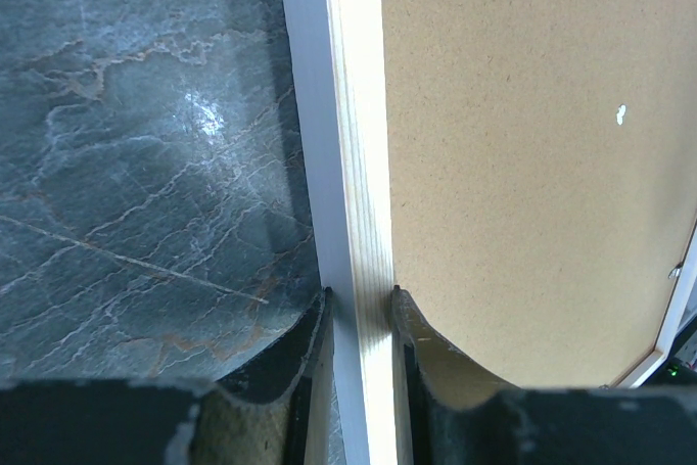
Query: Check whether the brown backing board at x=547, y=195 sits less than 200 millimetres away from the jaw tips. Answer yes or no.
Result: Yes.
